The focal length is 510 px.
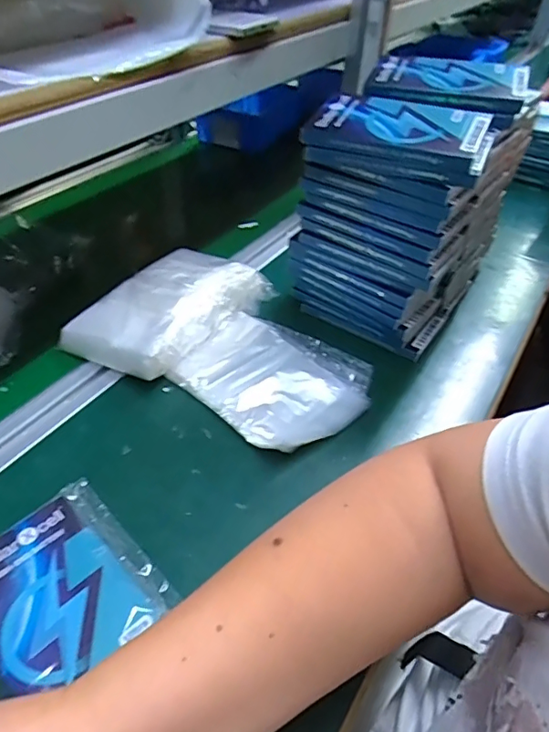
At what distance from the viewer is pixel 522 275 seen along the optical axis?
629mm

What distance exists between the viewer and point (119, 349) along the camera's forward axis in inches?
17.69

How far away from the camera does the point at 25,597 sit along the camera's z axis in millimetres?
298

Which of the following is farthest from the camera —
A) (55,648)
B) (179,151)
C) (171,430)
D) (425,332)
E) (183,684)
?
(179,151)

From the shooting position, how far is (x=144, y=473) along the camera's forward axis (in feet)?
1.301

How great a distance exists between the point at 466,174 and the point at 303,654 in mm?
332

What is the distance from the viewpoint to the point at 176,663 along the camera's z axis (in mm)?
190

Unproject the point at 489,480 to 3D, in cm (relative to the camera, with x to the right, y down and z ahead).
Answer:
(9.2, 4.9, 21.9)

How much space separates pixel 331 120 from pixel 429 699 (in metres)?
0.426

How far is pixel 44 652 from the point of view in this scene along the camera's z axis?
0.278 meters

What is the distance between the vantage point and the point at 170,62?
412 mm

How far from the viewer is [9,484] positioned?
389 millimetres

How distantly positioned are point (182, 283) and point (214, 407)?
13.7 cm

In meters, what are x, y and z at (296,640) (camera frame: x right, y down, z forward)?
(0.009, 0.111, 0.206)

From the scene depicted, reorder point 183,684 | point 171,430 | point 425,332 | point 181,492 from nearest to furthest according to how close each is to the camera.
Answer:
point 183,684
point 181,492
point 171,430
point 425,332

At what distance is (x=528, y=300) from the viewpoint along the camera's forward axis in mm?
590

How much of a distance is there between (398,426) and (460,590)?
0.214m

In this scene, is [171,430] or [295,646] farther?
[171,430]

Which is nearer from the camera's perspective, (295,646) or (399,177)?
(295,646)

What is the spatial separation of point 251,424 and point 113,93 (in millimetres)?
274

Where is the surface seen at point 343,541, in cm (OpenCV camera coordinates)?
(3.0, 7.6, 21.9)

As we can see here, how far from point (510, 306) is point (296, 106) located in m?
0.593

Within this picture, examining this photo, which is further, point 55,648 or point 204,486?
point 204,486
